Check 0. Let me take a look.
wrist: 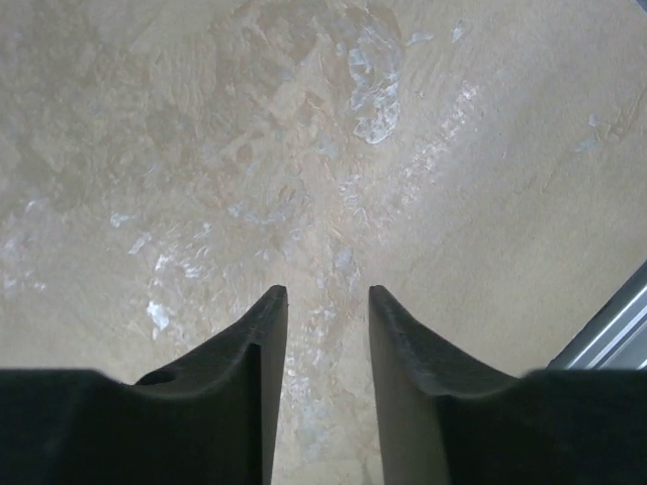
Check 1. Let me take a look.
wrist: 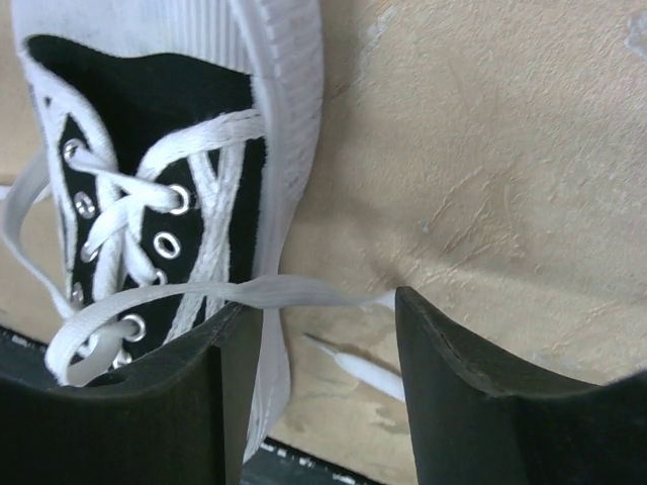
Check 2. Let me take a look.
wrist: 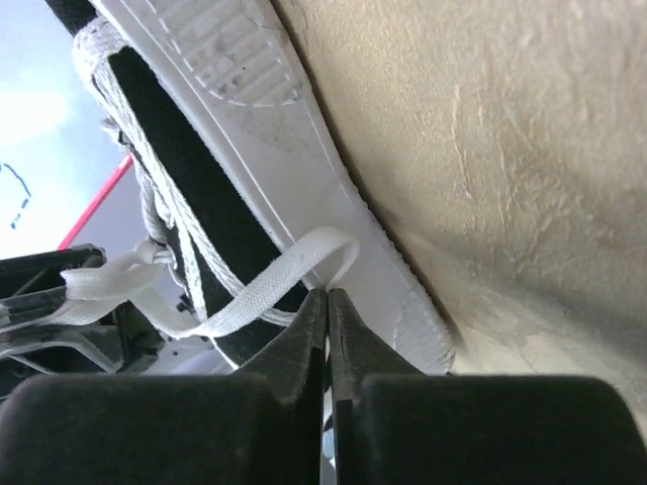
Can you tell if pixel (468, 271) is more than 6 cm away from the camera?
Yes
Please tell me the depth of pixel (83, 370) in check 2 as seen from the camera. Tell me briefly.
Roughly 20.2 cm.
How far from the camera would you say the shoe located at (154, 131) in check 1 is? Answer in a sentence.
It's 11.7 cm away.
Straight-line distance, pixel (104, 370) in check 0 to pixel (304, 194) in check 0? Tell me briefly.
roughly 14.1 cm
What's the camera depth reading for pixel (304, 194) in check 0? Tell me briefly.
Close to 21.0 cm.
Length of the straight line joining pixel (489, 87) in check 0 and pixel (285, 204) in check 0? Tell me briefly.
Close to 10.9 cm.
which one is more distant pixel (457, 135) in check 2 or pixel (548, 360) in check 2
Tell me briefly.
pixel (548, 360) in check 2
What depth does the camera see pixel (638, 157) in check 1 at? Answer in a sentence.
It's roughly 12.0 cm from the lens.
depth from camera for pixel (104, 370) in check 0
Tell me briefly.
Approximately 23.1 cm.
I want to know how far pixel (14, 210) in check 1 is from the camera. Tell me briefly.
About 22.4 cm from the camera.
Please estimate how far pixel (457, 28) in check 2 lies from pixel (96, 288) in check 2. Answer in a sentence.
I get 13.1 cm.
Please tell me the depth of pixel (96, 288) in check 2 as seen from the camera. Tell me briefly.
About 14.4 cm from the camera.
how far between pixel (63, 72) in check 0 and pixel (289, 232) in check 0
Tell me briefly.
Roughly 11.7 cm.
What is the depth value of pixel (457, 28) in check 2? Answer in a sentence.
I'd estimate 6.6 cm.
